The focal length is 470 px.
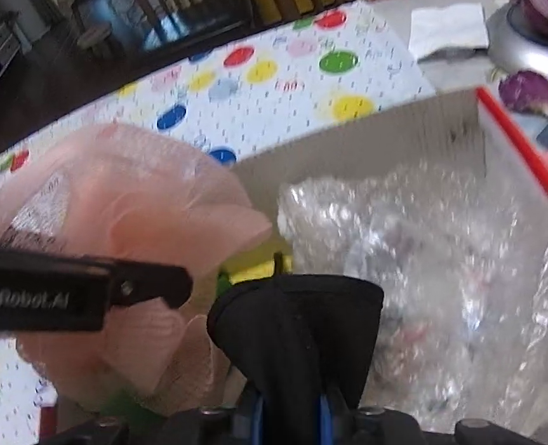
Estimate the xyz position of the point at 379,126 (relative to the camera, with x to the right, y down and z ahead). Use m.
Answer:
(0.061, -0.057, 0.268)

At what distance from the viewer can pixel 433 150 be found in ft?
0.92

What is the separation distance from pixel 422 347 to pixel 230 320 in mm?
103

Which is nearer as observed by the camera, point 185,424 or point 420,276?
point 185,424

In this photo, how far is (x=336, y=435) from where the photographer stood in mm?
91

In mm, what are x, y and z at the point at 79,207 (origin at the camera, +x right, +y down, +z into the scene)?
(-71, -7, 163)

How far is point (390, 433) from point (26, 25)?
5.33 metres

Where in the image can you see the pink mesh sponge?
(132, 240)

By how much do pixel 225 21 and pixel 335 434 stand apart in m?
1.64

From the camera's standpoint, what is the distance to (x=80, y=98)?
8.936 feet

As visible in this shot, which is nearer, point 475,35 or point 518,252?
point 518,252

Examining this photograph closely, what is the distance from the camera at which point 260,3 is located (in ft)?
5.86

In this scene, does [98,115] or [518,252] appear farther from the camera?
[98,115]

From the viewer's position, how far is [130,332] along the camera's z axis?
0.569 ft

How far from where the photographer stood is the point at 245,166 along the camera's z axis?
27.9 centimetres

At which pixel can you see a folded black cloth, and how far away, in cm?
(297, 320), 12.2 cm

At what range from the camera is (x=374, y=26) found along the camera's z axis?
53.6cm

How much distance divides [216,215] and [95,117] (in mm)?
530

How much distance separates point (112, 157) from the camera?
0.17 meters
